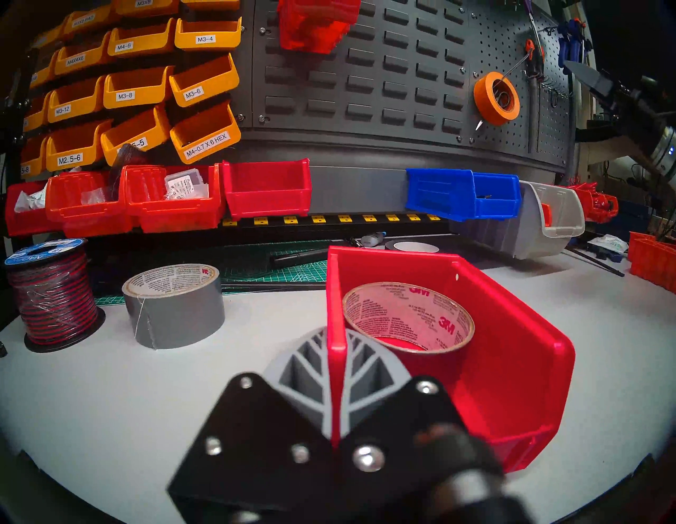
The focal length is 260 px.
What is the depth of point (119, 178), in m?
0.240
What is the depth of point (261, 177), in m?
0.413
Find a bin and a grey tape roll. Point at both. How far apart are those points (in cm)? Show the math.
Bin: pixel (200, 86), depth ≈ 30.6 cm
Grey tape roll: pixel (174, 303), depth ≈ 19.6 cm
Offset across the image ≈ 27.6 cm
Depth offset = 30.6 − 19.6 = 11.0 cm
Straight-line distance = √(offset across the image² + depth offset²) = √(27.6² + 11.0²) = 29.7 cm
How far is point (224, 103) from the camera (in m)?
0.359
